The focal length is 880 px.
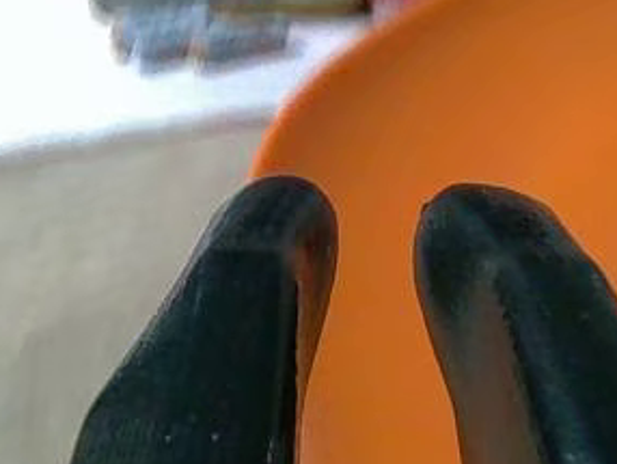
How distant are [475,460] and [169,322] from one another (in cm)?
3.2

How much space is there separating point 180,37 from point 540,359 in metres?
0.347

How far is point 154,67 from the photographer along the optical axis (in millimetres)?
384

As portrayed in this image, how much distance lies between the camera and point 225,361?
67 millimetres

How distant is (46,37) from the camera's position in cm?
41.5

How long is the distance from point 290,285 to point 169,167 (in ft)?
0.768

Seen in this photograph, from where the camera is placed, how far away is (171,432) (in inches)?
2.45

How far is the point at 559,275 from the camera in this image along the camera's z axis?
0.076 metres

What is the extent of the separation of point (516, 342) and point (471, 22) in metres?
0.156

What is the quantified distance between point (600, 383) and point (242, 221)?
38 millimetres

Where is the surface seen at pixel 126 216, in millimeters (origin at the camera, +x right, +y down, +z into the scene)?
(-57, -5, 277)

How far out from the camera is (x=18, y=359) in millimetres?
223

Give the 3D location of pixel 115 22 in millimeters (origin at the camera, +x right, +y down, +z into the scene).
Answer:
(-91, -99, 407)

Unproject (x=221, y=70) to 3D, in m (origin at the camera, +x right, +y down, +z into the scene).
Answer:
(-0.038, -0.072, 0.384)

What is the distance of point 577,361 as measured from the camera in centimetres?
6.7

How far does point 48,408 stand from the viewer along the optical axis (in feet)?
0.682

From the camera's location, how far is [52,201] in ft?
0.935
